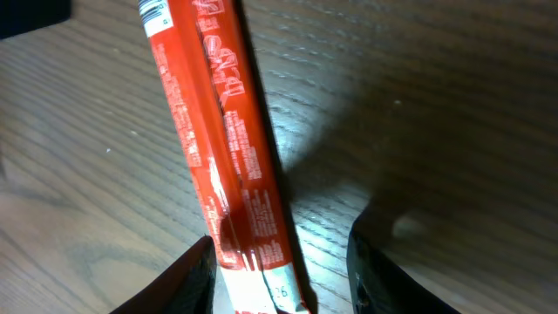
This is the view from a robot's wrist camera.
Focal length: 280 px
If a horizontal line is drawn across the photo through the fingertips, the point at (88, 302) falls below it.
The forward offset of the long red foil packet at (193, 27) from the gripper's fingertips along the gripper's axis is 16 millimeters.
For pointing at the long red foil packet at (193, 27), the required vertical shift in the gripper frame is up.
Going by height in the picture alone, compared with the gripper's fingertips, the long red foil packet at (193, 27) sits higher.
